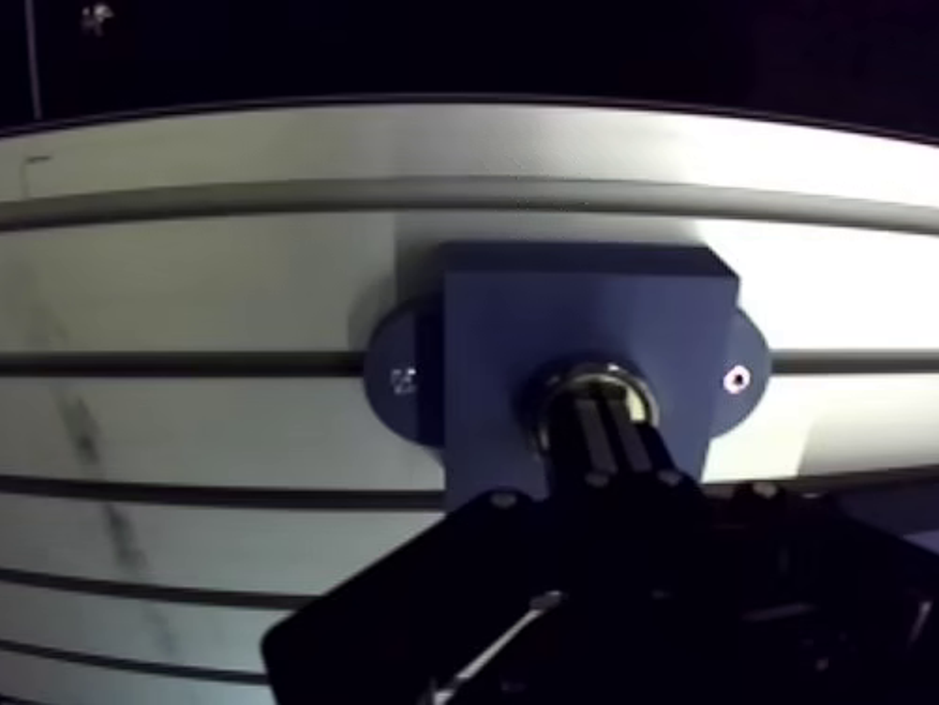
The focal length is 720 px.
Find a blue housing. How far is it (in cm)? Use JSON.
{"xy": [506, 310], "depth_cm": 17.4}
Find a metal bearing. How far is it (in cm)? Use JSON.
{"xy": [566, 381], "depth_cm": 17.7}
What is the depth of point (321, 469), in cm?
22.3
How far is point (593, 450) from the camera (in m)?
0.150
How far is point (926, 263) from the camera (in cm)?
19.7
